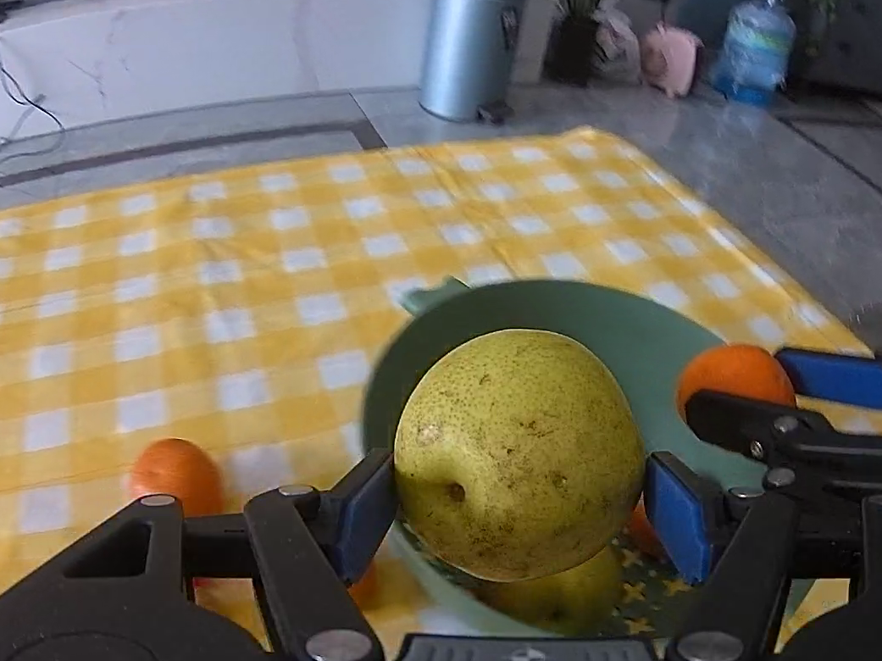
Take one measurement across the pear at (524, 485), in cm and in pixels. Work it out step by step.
Real size: about 5.5 cm
Endpoints: (486, 335), (547, 576)
Apparent size = sqrt((547 - 486)^2 + (576 - 335)^2) = 249 px
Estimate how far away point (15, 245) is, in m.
0.378
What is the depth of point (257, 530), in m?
0.087
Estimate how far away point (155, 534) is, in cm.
7.8
